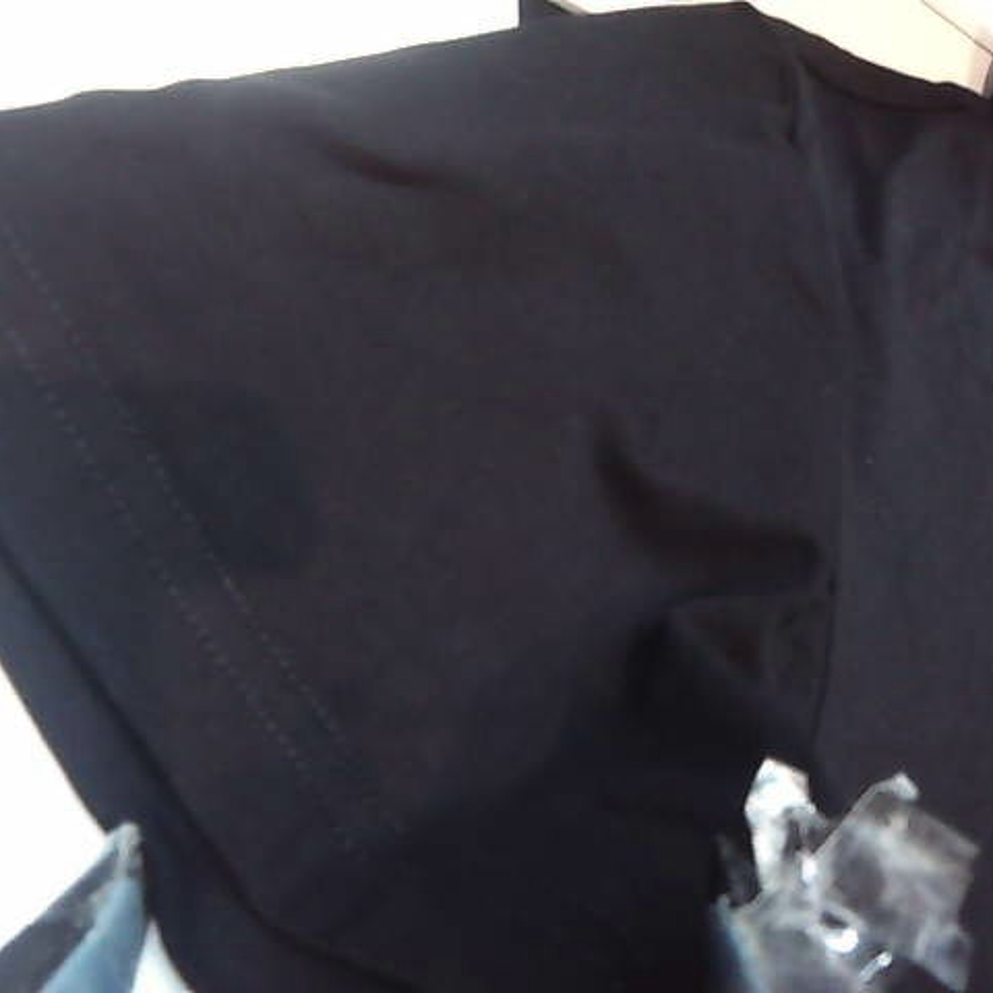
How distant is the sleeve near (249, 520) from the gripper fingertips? About 2.0 inches
